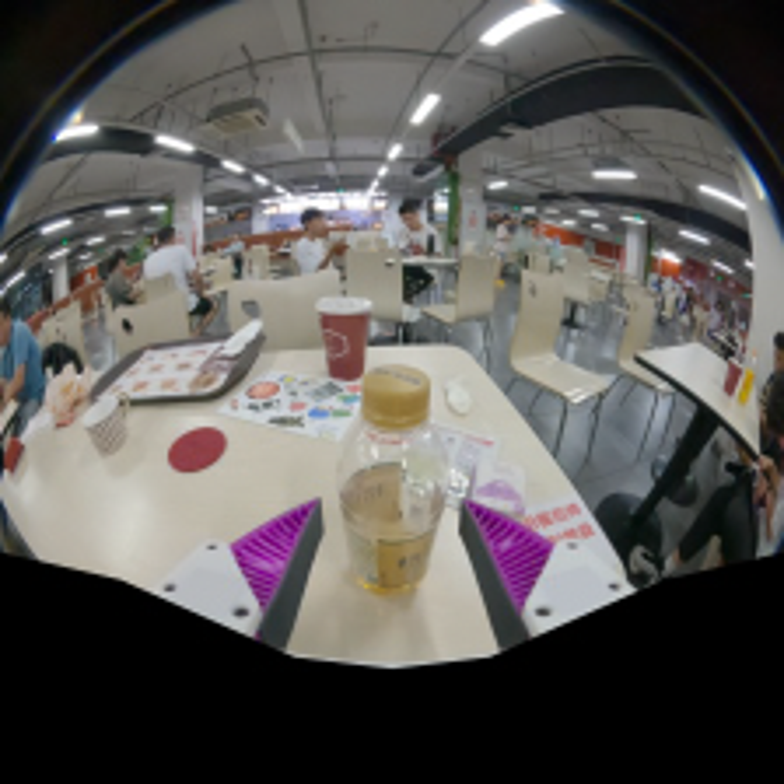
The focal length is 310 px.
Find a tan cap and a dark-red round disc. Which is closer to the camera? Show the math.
Tan cap: at (393, 397), depth ~ 12.1 cm
Dark-red round disc: at (197, 449), depth ~ 33.2 cm
Compare the depths: 12.1 < 33.2
Closer: tan cap
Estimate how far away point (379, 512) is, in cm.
13.7
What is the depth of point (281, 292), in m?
0.809
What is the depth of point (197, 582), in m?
0.063
